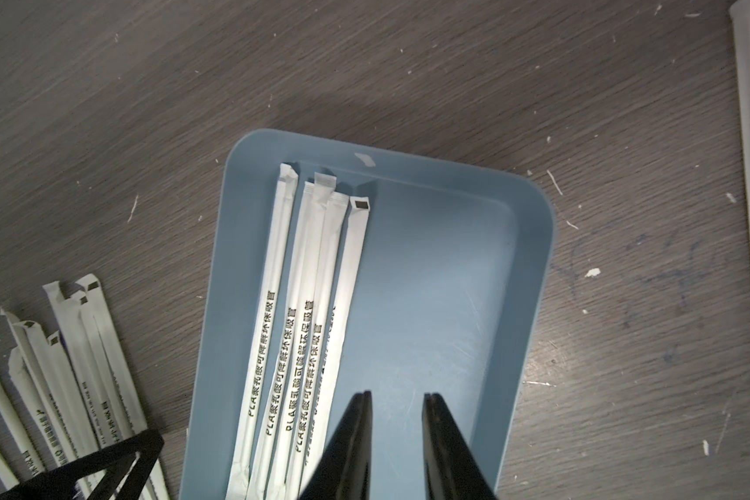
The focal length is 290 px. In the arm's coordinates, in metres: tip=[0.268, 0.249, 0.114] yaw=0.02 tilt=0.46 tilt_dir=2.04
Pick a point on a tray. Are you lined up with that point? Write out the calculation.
Tray: at (454, 262)
Going straight down, the gripper lands at: (439, 314)
Offset right in the image: about 0.010 m
Offset up in the image: about 0.032 m
Image right, in the arm's axes = (cos(yaw), sin(yaw)) = (cos(0.02), sin(0.02)) = (1.000, 0.020)
Image up, in the arm's axes = (-sin(yaw), cos(yaw)) = (-0.020, 1.000)
Move = offset right * image right + offset up * image up = 0.010 * (1.000, 0.020) + 0.032 * (-0.020, 1.000) = (0.009, 0.032) m
Target = tip + move = (0.268, 0.249) + (0.009, 0.032) = (0.277, 0.281) m
Length of the move = sqrt(0.009^2 + 0.032^2) = 0.033 m
Lined up (within 0.02 m)? 0.033 >= 0.02, so no
